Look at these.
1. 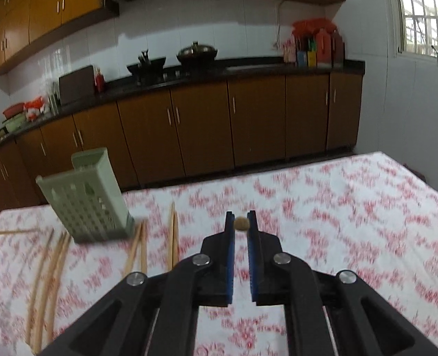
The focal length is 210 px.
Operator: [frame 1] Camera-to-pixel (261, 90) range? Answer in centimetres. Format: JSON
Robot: {"answer_cm": 132.9}
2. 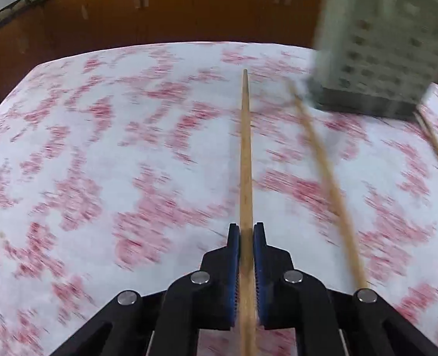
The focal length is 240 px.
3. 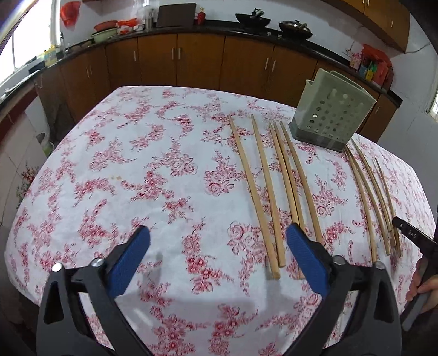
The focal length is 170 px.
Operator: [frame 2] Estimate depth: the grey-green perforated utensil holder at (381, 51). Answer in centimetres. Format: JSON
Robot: {"answer_cm": 13.7}
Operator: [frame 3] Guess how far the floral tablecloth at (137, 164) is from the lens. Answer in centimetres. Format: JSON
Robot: {"answer_cm": 20.8}
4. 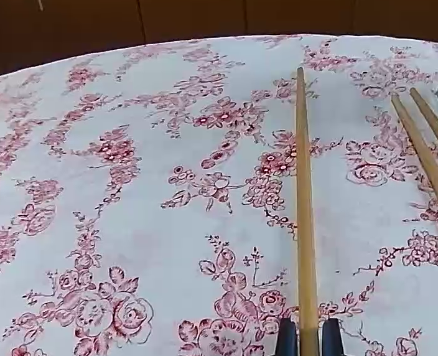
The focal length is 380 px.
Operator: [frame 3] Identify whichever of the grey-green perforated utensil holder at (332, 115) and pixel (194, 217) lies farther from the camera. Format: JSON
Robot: {"answer": "grey-green perforated utensil holder at (332, 115)"}
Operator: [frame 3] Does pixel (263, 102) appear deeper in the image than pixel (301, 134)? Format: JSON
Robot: {"answer": true}
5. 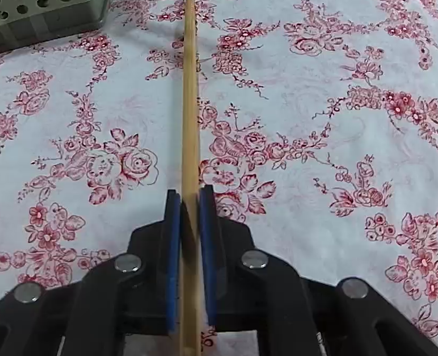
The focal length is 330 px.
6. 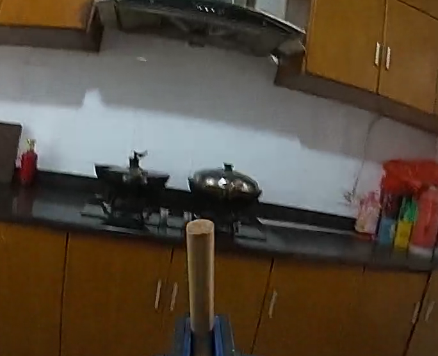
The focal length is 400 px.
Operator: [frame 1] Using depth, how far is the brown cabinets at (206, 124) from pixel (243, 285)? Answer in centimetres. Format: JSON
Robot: {"answer_cm": 127.1}
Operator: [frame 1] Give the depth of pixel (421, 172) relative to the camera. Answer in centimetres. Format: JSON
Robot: {"answer_cm": 96.9}
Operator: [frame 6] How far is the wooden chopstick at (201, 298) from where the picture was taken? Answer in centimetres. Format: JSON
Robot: {"answer_cm": 10.6}
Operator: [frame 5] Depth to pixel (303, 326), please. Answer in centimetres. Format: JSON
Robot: {"answer_cm": 5.9}
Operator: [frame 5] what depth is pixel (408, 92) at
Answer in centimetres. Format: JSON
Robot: {"answer_cm": 15.9}
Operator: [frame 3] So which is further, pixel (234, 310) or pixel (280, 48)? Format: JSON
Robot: {"answer": "pixel (280, 48)"}
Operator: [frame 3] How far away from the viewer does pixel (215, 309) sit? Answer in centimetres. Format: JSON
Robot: {"answer_cm": 11.8}
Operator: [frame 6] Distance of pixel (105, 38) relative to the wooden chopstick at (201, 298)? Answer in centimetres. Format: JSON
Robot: {"answer_cm": 191.8}
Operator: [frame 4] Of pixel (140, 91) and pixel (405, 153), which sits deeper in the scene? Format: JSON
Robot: {"answer": "pixel (140, 91)"}
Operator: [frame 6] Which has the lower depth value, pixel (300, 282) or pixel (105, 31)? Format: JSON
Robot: {"answer": "pixel (300, 282)"}
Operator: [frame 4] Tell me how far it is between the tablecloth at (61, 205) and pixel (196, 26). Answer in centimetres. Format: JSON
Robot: {"answer_cm": 125.8}
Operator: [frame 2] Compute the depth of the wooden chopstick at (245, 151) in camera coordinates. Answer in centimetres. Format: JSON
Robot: {"answer_cm": 16.2}
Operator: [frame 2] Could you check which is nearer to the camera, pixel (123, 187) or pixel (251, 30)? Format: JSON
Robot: {"answer": "pixel (123, 187)"}
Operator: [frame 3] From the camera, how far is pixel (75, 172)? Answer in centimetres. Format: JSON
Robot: {"answer_cm": 18.5}
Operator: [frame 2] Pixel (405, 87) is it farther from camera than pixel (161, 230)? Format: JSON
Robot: {"answer": true}
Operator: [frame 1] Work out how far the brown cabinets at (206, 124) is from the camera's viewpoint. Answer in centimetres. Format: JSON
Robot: {"answer_cm": 140.6}
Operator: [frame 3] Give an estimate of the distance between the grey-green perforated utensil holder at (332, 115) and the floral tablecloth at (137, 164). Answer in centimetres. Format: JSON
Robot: {"answer_cm": 32.0}
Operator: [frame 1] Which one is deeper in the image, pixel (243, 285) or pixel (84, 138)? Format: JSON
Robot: {"answer": "pixel (84, 138)"}
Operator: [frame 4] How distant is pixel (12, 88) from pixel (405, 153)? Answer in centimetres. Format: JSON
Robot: {"answer_cm": 34.1}
